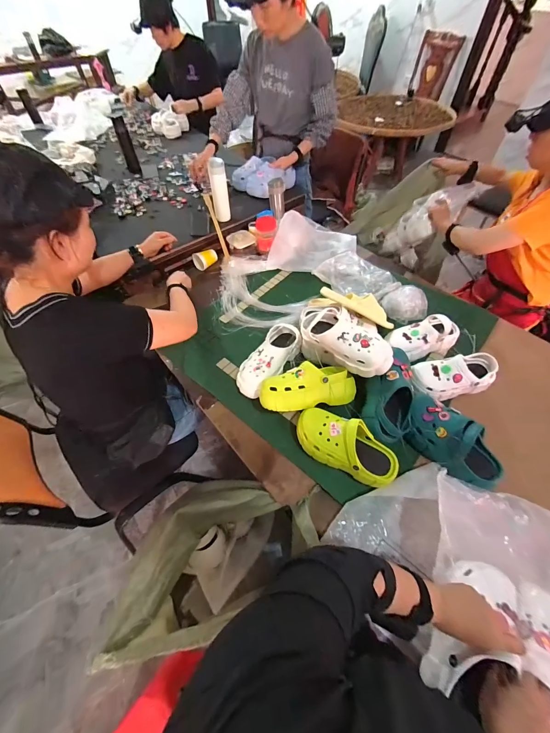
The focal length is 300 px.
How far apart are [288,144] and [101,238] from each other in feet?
2.869

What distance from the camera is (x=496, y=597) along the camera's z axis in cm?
49.5

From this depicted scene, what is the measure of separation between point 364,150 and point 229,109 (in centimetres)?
72.9

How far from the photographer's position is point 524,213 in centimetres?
94.2

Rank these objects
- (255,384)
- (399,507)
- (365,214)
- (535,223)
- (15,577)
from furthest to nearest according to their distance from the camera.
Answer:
(365,214) > (15,577) > (535,223) > (255,384) > (399,507)

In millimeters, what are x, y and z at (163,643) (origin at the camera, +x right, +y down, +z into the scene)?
(-195, 484, 519)

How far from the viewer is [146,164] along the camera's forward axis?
58.29 inches

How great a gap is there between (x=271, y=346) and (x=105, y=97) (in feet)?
6.807

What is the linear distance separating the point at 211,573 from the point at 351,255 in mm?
1153

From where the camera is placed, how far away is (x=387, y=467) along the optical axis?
69.0cm

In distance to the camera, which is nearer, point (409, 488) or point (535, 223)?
point (409, 488)

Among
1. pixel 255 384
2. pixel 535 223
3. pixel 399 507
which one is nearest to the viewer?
pixel 399 507

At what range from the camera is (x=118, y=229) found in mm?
1175

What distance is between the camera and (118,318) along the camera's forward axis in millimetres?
989

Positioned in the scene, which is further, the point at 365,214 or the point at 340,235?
the point at 365,214

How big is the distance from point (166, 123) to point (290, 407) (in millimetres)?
1741

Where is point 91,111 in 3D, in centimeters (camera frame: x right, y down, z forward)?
(-103.6, -144.4, 167.5)

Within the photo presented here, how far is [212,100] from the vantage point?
5.368 feet

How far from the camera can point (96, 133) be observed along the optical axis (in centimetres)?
162.2

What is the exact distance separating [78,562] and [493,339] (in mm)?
1723

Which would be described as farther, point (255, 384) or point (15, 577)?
point (15, 577)

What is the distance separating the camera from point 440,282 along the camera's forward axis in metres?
1.941

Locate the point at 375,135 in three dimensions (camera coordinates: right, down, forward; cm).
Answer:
(75.4, -172.2, 221.2)
